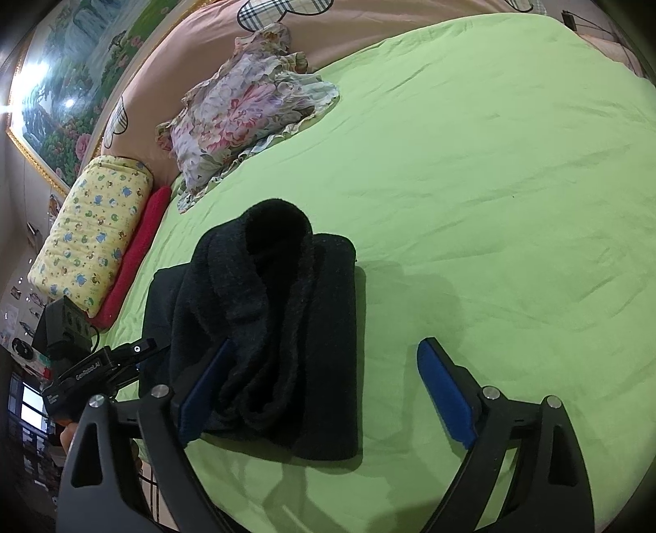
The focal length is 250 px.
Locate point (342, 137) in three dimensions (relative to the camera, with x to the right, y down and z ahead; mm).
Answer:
(22, -178, 304)

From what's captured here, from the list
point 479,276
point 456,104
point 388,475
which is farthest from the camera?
point 456,104

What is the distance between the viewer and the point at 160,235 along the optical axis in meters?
0.580

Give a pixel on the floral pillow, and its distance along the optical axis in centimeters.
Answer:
[242,110], 41.1 centimeters

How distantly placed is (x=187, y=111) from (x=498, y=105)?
632 millimetres

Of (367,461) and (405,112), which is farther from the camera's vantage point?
(405,112)

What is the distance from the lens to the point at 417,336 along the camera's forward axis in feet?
0.400

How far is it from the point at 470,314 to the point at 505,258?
38 mm

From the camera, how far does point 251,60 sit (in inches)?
14.31

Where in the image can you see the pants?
[267,323]

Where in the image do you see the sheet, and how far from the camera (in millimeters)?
(492, 204), 132 millimeters

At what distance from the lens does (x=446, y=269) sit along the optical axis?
5.16 inches

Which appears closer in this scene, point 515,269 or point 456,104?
point 515,269

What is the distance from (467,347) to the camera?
0.339 ft

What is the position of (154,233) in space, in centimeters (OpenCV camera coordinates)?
(-49.7, -10.9, 60.4)

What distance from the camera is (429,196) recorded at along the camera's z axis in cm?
16.7

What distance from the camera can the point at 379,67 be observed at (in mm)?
353

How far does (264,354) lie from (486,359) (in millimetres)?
105

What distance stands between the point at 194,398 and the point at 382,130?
0.300 m

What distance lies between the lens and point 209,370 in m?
0.089
